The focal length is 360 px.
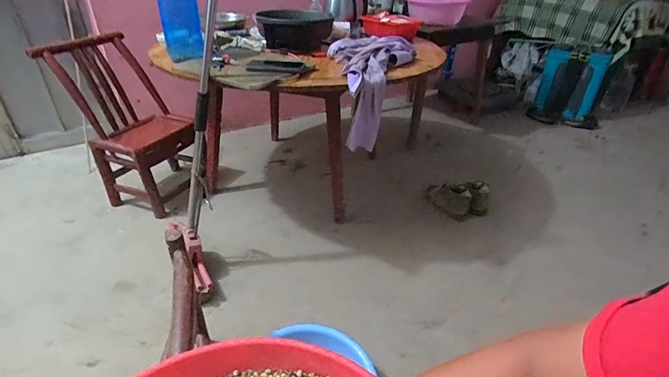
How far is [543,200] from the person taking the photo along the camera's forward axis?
1.63 metres

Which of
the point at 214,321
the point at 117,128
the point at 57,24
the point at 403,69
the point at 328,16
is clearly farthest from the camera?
the point at 57,24

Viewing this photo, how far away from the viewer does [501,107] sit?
200.9cm

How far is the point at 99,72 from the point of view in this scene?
55.25 inches

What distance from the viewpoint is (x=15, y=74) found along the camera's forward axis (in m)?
1.69

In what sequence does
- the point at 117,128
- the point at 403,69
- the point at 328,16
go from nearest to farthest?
the point at 403,69, the point at 328,16, the point at 117,128

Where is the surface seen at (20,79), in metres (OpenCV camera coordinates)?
(-1.475, -0.513, 1.705)

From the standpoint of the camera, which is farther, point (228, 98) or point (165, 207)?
point (228, 98)

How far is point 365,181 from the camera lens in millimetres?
1570

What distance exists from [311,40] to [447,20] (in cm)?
85.7

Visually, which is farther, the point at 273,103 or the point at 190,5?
the point at 273,103

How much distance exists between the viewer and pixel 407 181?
5.280 ft

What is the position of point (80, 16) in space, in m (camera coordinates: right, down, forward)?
(-1.153, -0.776, 1.646)

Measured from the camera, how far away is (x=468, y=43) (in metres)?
2.16

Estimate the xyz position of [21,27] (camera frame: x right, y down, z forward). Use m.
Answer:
(-1.374, -0.707, 1.593)

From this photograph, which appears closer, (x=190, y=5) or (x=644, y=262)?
(x=190, y=5)

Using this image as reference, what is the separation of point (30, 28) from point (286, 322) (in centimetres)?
173.0

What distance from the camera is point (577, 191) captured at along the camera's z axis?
1651 millimetres

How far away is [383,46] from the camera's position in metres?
1.14

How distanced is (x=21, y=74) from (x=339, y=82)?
165.2 cm

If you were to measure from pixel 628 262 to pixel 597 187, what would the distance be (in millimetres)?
368

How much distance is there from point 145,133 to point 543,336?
1.59 metres
